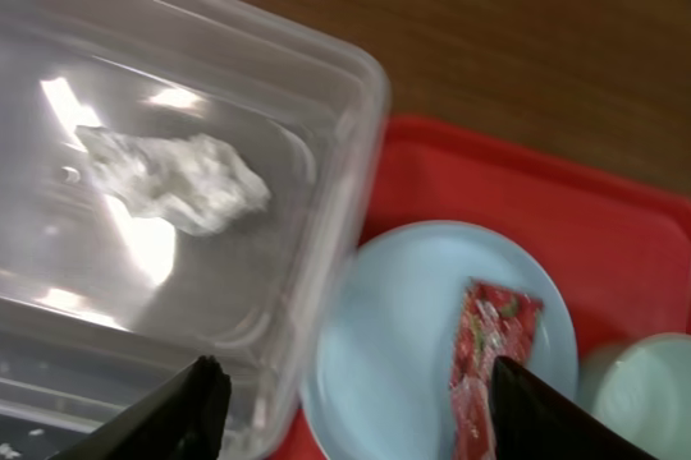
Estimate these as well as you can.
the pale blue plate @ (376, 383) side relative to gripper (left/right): Right
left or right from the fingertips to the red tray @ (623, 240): Right
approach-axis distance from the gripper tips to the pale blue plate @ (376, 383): 0.134 m
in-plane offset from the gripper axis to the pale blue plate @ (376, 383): Right: 0.013 m, down: 0.143 m
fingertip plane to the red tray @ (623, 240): 0.210 m
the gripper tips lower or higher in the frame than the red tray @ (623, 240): Lower
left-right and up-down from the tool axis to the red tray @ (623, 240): Right: 0.203 m, down: 0.073 m
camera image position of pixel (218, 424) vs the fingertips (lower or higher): Lower
